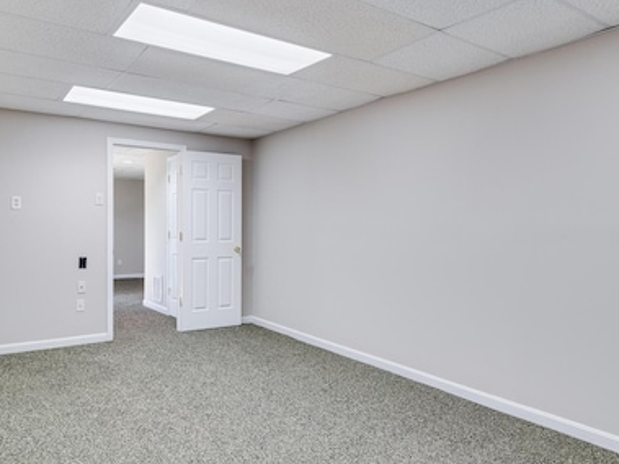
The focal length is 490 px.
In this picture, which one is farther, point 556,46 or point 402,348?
point 402,348

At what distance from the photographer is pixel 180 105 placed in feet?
15.5

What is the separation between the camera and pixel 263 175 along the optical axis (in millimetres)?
6109

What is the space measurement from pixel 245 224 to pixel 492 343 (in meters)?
3.73

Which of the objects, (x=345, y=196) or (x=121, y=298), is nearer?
(x=345, y=196)

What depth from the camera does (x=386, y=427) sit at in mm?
3086

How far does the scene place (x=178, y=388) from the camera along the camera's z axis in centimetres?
388

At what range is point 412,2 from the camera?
2.48 metres

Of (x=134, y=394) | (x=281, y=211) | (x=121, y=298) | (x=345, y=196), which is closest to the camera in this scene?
(x=134, y=394)

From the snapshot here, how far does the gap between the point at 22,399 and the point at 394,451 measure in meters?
2.68

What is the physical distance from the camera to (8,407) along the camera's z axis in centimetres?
348

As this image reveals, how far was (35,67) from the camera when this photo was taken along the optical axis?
3.62m

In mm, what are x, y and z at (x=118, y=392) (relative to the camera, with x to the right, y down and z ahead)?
(-1421, 1205, 3779)

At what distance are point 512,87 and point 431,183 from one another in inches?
37.0

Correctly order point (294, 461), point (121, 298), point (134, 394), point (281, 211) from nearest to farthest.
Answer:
1. point (294, 461)
2. point (134, 394)
3. point (281, 211)
4. point (121, 298)

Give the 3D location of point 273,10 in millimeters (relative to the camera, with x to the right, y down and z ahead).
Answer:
(-186, -1183, 2641)

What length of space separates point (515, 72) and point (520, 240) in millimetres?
1139

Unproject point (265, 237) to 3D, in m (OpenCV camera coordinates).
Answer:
(-0.52, 0.07, 6.07)

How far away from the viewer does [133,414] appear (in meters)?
3.35

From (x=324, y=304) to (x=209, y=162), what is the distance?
2.25 metres

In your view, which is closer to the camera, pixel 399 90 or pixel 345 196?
pixel 399 90

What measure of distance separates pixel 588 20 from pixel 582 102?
480 mm

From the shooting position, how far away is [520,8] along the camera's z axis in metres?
2.52
